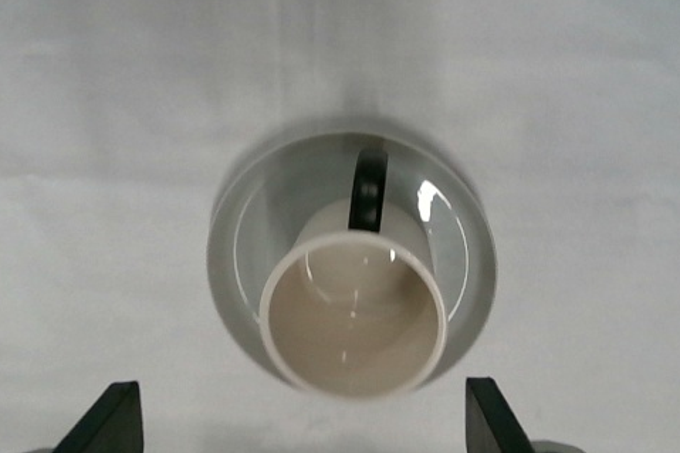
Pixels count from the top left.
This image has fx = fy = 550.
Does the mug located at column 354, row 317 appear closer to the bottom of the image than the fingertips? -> no
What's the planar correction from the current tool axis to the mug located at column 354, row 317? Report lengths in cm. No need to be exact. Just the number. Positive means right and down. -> 2, 5
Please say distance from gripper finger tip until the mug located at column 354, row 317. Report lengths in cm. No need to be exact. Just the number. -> 20
